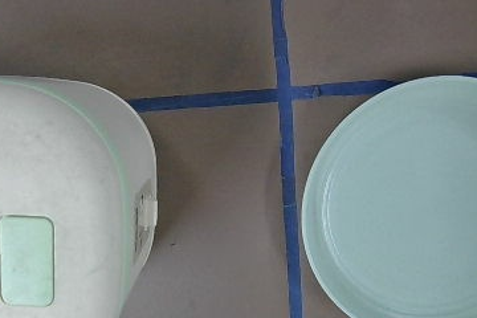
**What is the longest dimension of the pale green button?**
44 millimeters.

**The pale green button — how wide is it in reality?**
25 millimeters.

**Find the depth of the pale green button.**
292 millimeters.

